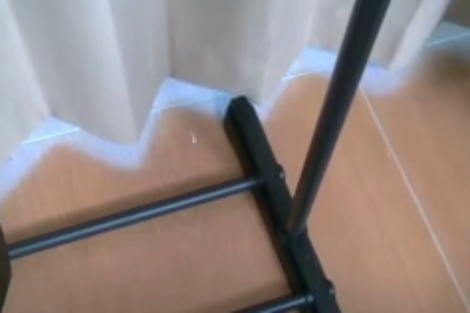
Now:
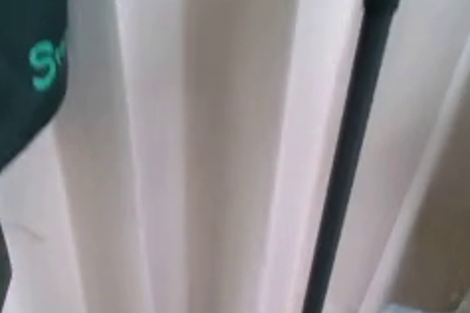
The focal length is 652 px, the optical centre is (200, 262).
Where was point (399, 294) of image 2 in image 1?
[456, 10]
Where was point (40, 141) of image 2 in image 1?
out of view
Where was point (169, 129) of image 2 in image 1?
out of view
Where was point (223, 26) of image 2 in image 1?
out of view
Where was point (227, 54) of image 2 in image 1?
out of view
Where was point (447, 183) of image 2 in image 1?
out of view
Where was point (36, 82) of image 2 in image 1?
out of view
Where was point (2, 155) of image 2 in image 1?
out of view
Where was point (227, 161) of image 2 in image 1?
out of view
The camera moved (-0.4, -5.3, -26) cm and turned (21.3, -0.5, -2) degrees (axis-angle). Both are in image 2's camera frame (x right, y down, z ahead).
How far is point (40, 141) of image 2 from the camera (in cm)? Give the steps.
Match in image 1: out of view, so can't triangulate
Depth by eye: about 74.0 cm
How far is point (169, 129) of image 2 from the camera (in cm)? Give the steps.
Match in image 1: out of view, so can't triangulate
Depth by eye: about 77.9 cm
